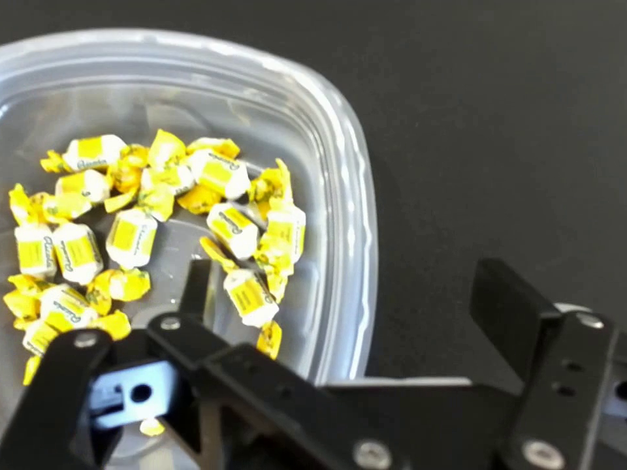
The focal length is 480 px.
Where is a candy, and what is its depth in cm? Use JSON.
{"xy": [231, 226], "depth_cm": 19.2}
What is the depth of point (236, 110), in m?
0.183
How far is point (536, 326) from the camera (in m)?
0.127
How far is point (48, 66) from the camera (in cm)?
17.9
